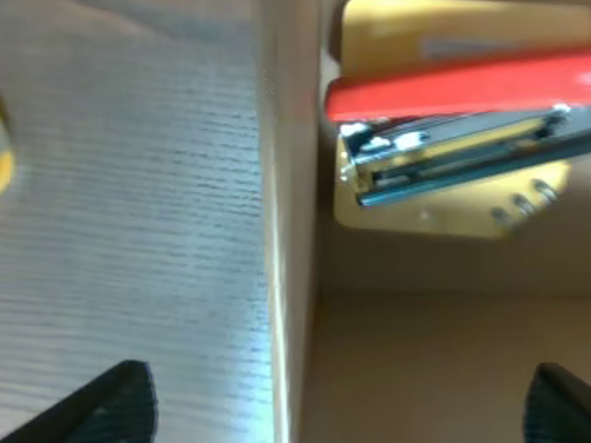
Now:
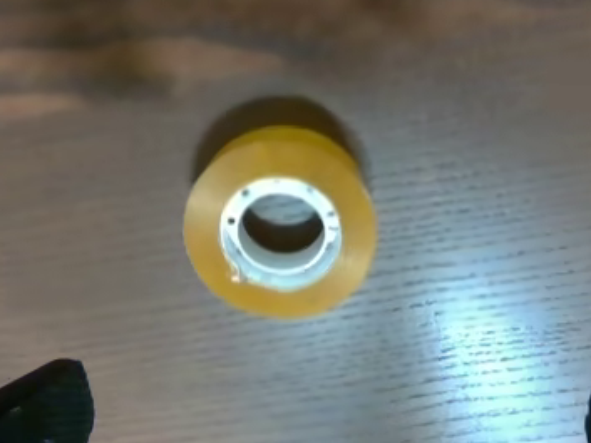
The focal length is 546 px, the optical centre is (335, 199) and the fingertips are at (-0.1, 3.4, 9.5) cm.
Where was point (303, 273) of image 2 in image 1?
out of view
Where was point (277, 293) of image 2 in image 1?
out of view
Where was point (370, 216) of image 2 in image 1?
out of view
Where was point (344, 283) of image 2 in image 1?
out of view
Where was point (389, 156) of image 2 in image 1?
[26, 118]
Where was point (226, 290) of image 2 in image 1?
out of view
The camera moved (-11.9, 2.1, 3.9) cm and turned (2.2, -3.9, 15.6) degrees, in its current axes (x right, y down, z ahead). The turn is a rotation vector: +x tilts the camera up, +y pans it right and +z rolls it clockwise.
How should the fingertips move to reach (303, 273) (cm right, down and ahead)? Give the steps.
Same point in image 1: out of view, so can't triangulate
Estimated depth ≈ 16.1 cm
Right of the camera = (x - centre x) · depth / focal length = (303 - 335) · 16.1 / 546 = -0.9 cm
Down from the camera = (y - centre y) · depth / focal length = (273 - 199) · 16.1 / 546 = 2.2 cm
Offset = (right, down, depth) - fingertips = (-0.9, 2.2, 16.1) - (-0.1, 3.4, 9.5) = (-0.8, -1.2, 6.6) cm
Would the fingertips close on that exact spot? no
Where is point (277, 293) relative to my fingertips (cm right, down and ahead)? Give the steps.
Same point in image 1: out of view, so can't triangulate
Estimated depth ≈ 16.2 cm
Right of the camera = (x - centre x) · depth / focal length = (277 - 335) · 16.2 / 546 = -1.7 cm
Down from the camera = (y - centre y) · depth / focal length = (293 - 199) · 16.2 / 546 = 2.8 cm
Offset = (right, down, depth) - fingertips = (-1.7, 2.8, 16.2) - (-0.1, 3.4, 9.5) = (-1.6, -0.6, 6.7) cm
Would the fingertips close on that exact spot? no
